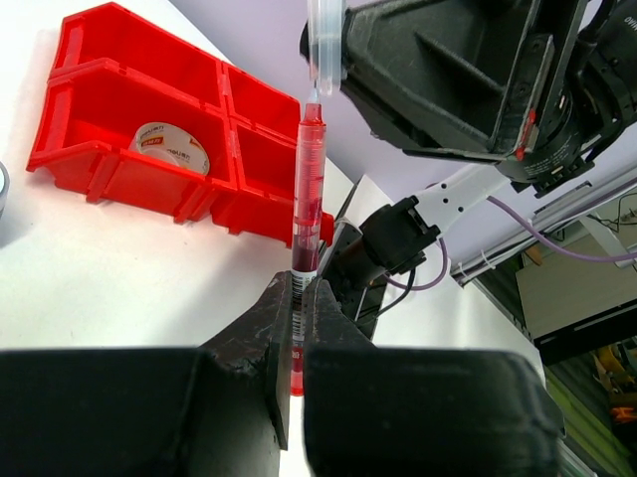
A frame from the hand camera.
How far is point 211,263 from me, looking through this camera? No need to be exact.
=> I'd say 44cm.
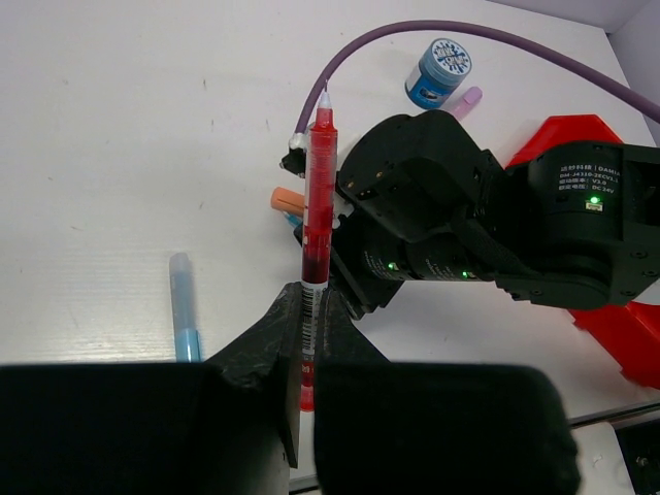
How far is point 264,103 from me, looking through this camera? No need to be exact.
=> I'd say 49cm.
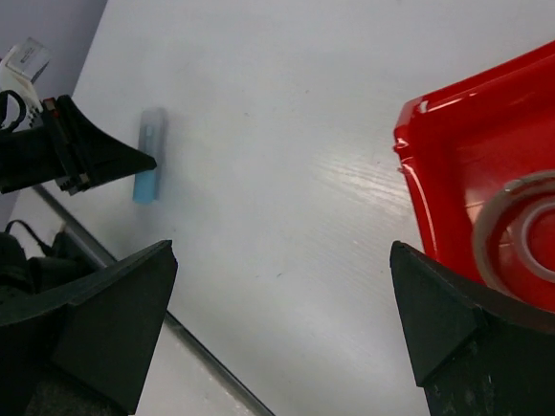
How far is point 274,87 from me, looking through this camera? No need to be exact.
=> I'd say 39cm.
